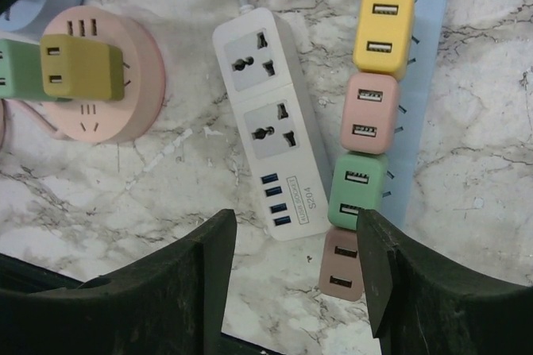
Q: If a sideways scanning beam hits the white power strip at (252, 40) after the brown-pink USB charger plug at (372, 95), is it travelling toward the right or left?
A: Left.
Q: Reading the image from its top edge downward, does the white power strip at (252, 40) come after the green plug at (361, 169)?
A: No.
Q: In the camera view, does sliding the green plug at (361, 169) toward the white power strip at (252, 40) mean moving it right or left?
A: Left.
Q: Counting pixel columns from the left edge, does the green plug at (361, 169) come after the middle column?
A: Yes.
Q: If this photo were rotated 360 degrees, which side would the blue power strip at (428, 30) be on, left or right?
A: Right.
